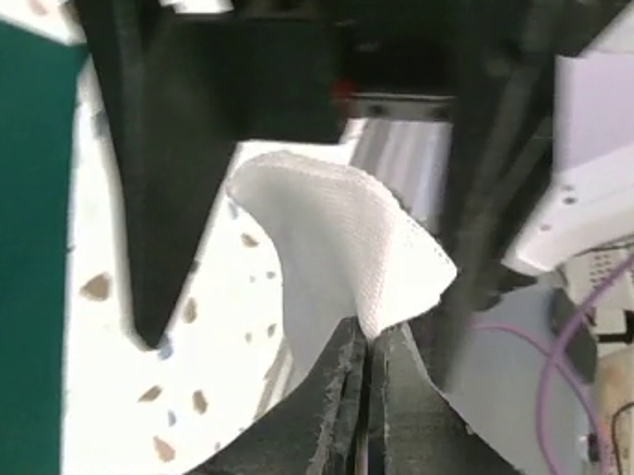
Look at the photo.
- How much further from the camera does the spot at x=235, y=224 appear to be than the spot at x=95, y=187?
A. 16.0 centimeters
B. 9.1 centimeters
C. 28.3 centimeters
- B
- Does the spot at x=431, y=93 fall at a range of less than 50 centimeters from the camera?
A. No
B. Yes
- B
- The spot at x=352, y=359 is how far from the camera?
A. 5.4 centimeters
B. 11.6 centimeters
- B
- How much farther off is the spot at x=145, y=359 than the spot at x=450, y=196?
A. 27.2 centimeters
B. 42.2 centimeters
C. 17.6 centimeters
- A
- How far do you reckon the spot at x=464, y=414 is from the spot at x=95, y=187?
A. 9.5 centimeters
B. 45.5 centimeters
C. 4.3 centimeters
D. 20.7 centimeters
- B
- depth from camera for the spot at x=464, y=414
A. 73.4 centimeters
B. 34.4 centimeters
C. 107.2 centimeters
D. 50.2 centimeters
- A
- Distance from the spot at x=352, y=359 to the spot at x=235, y=224?
A. 82.6 centimeters
B. 42.7 centimeters
- B
